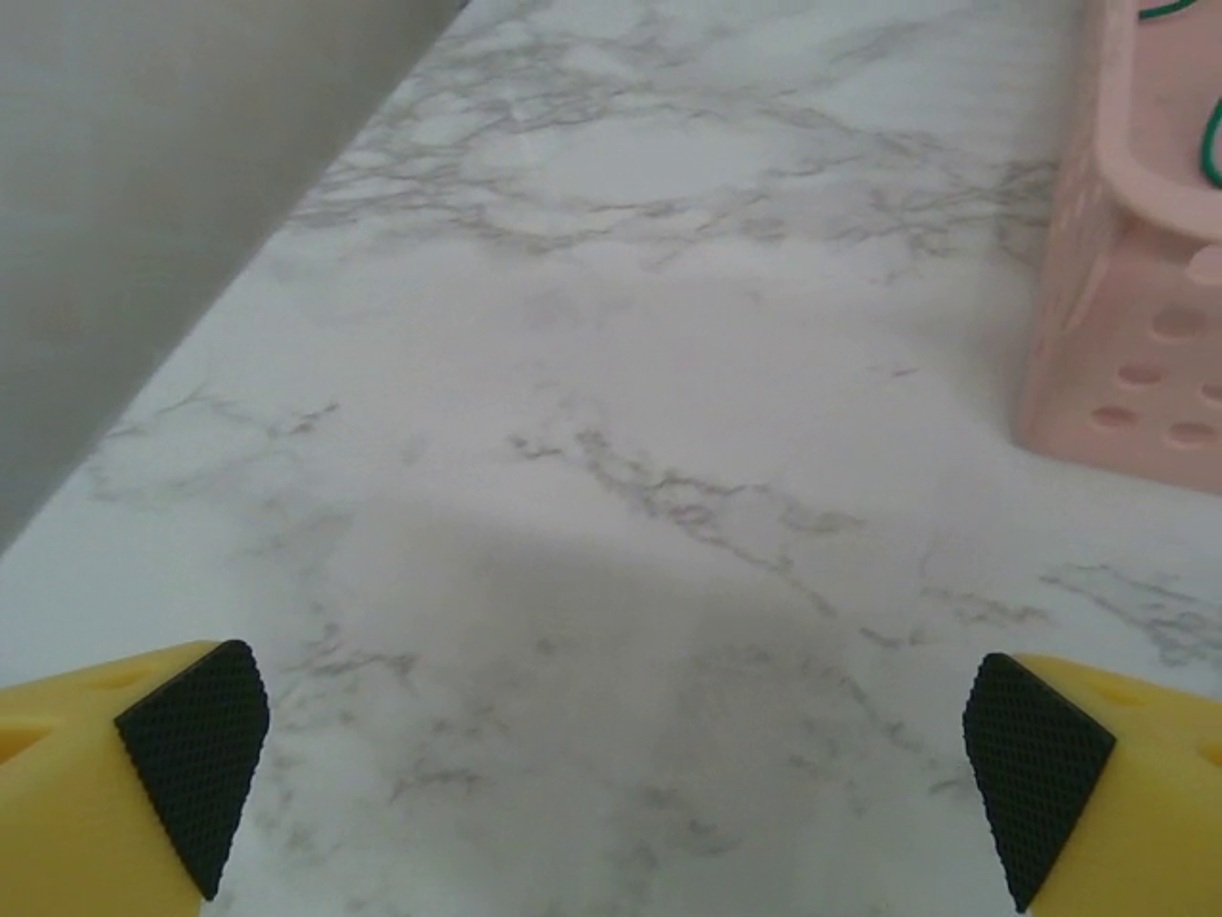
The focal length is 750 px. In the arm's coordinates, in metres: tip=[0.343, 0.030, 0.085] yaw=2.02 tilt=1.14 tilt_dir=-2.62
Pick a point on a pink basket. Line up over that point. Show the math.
Pink basket: pixel (1121, 392)
Going straight down, the gripper lands at: (671, 806)
Gap right in the picture ≈ 0.100 m
Gap up in the picture ≈ 0.071 m
Picture right, in the arm's axes = (cos(yaw), sin(yaw)) = (cos(2.02), sin(2.02)) = (-0.434, 0.901)
Picture up, in the arm's axes = (-sin(yaw), cos(yaw)) = (-0.901, -0.434)
Move = gap right · picture right + gap up · picture up = 0.100 · (-0.434, 0.901) + 0.071 · (-0.901, -0.434) = (-0.107, 0.059) m
Target = tip + move = (0.343, 0.030) + (-0.107, 0.059) = (0.236, 0.089) m
Length of the move = √((-0.107)² + 0.059²) = 0.122 m
Lined up before moving (within 0.02 m)? 0.122 ≥ 0.02, so no
